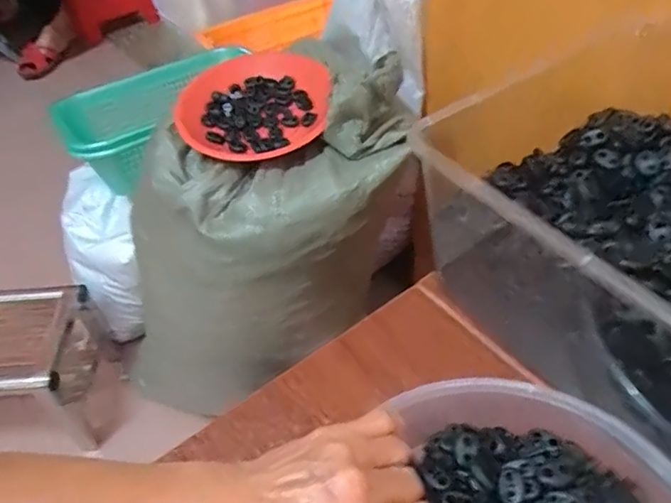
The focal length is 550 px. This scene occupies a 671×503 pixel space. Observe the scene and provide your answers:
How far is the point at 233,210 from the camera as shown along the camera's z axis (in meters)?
0.600

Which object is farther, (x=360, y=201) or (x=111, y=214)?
(x=111, y=214)

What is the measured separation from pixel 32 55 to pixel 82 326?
118.4 cm

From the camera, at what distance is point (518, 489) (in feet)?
1.037

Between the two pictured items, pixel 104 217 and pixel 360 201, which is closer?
pixel 360 201

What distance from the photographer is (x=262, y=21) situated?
1213 mm

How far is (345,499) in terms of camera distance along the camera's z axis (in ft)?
0.823

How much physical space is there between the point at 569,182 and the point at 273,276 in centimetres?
32.7

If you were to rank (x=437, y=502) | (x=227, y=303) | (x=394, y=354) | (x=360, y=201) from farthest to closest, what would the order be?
(x=227, y=303)
(x=360, y=201)
(x=394, y=354)
(x=437, y=502)

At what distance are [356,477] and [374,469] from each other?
0.021 m

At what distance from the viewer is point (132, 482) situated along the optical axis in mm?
277

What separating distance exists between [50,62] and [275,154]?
1.444 meters

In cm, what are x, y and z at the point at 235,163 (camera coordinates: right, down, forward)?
(-11.1, -9.8, 61.3)

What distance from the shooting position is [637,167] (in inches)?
16.79

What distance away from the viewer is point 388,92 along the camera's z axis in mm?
603

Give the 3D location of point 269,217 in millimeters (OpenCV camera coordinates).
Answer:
(-71, -37, 590)

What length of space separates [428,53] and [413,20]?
0.047m

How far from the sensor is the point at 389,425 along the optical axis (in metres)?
0.308

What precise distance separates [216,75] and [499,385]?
506 mm

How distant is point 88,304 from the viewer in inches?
37.08

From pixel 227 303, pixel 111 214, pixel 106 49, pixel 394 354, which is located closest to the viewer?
pixel 394 354

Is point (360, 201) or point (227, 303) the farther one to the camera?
point (227, 303)

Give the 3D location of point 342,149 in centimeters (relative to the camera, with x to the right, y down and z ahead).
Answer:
(0.8, -11.4, 61.5)
